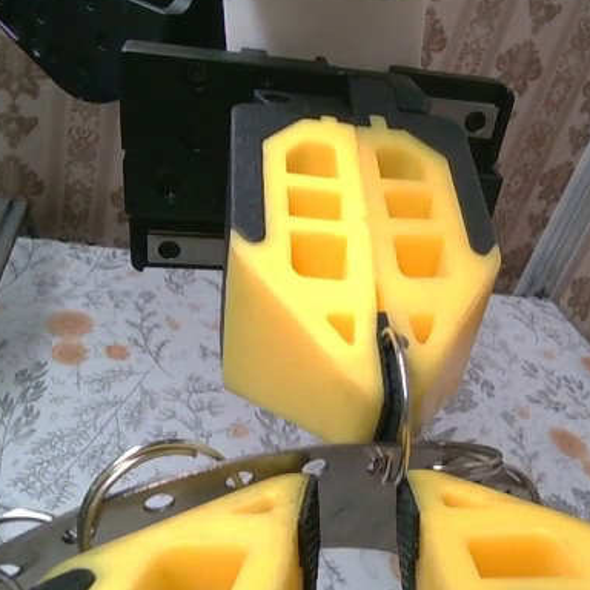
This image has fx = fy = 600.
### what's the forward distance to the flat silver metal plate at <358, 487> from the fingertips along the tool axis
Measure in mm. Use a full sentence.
Along the tool axis, the flat silver metal plate at <358, 487> sits beyond the tool tip by 5 mm.

